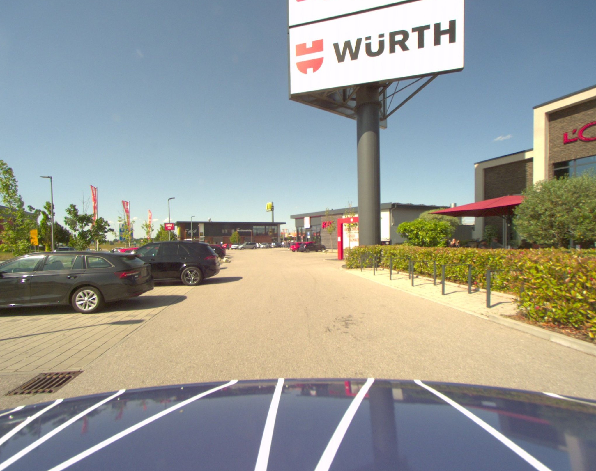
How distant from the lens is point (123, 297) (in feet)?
19.4

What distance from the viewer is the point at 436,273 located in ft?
30.9

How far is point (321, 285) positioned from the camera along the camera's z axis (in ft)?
32.5

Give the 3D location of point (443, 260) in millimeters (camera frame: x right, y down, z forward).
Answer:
(4744, 830, 9038)

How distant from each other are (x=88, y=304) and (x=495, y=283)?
10.3 metres

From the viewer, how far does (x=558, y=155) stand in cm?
1733

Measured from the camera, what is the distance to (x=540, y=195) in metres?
6.91

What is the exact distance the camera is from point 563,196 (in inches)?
240

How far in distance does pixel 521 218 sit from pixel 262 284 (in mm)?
8298

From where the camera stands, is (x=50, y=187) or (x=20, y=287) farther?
(x=50, y=187)

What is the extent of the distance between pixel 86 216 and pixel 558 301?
73.4 ft

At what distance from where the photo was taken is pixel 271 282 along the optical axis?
11.0 metres

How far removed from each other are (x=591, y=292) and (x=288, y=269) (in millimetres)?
13300

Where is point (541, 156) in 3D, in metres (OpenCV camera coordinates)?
(14.96, -4.81, 17.59)

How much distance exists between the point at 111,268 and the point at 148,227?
92.9 ft

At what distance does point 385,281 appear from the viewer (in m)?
10.2

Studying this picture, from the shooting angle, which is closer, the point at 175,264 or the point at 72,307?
the point at 72,307

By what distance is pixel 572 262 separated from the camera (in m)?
5.27

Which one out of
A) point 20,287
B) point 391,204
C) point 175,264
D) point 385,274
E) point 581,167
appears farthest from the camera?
point 391,204

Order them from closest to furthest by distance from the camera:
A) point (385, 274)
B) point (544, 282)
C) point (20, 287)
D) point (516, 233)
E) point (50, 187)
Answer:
point (544, 282) → point (20, 287) → point (516, 233) → point (385, 274) → point (50, 187)

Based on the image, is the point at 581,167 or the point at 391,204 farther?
the point at 391,204

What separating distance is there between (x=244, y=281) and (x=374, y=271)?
6357 mm

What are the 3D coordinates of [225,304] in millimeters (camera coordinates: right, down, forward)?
(-2077, 1944, 7297)
